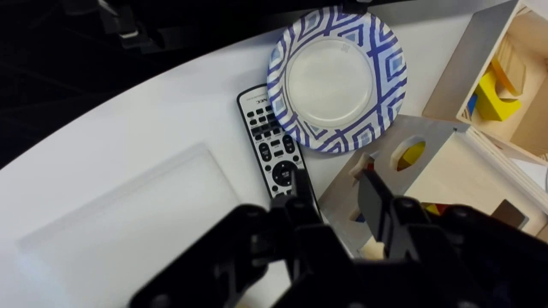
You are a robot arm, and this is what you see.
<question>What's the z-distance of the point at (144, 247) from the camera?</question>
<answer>36.8 centimetres.</answer>
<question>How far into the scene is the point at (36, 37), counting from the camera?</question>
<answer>98.1 centimetres.</answer>
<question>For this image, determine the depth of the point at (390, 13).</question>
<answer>37.7 centimetres.</answer>
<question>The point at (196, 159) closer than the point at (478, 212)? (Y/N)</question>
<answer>N.</answer>
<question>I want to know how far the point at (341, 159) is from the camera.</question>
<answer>38.8 centimetres.</answer>
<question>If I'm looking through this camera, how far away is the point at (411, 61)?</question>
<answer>39.2 centimetres.</answer>
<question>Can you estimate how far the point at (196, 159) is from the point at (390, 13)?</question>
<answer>28.7 centimetres.</answer>
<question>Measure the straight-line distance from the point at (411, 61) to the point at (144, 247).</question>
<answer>39.5 centimetres.</answer>
